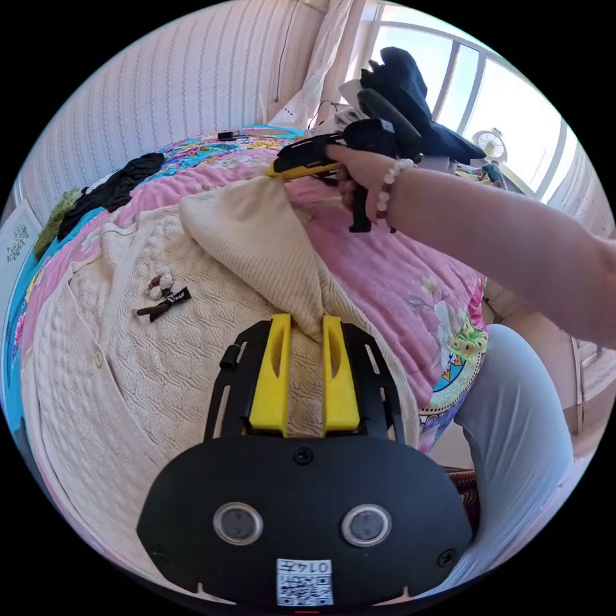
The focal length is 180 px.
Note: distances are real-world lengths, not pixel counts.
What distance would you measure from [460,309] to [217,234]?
410 millimetres

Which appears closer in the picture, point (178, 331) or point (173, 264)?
point (178, 331)

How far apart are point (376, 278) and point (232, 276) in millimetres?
197

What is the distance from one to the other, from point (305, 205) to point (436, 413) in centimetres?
42.3

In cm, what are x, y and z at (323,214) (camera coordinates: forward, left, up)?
(31.2, -2.2, 18.8)

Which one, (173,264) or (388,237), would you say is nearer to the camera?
(173,264)

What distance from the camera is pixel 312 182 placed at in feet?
1.33

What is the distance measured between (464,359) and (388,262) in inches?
8.48

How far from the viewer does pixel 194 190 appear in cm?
33.3

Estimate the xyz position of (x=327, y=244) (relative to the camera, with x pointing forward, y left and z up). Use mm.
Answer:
(271, -26, 109)

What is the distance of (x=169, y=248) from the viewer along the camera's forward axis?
8.76 inches

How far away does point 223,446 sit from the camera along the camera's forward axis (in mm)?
45

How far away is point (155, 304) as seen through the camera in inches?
6.87

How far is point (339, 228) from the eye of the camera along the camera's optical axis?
11.65 inches

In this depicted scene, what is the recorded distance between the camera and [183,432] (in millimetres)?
114

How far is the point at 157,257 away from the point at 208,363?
204mm

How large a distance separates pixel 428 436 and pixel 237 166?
775 millimetres

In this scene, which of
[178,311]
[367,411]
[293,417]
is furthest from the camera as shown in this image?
[178,311]

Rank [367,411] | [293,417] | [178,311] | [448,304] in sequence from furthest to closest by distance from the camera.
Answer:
[448,304] > [178,311] > [293,417] > [367,411]

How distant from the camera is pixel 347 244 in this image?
0.28m

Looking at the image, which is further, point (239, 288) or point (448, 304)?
point (448, 304)

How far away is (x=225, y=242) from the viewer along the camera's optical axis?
0.19 metres

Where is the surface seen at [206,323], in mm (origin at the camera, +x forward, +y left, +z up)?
(170, 109, -10)
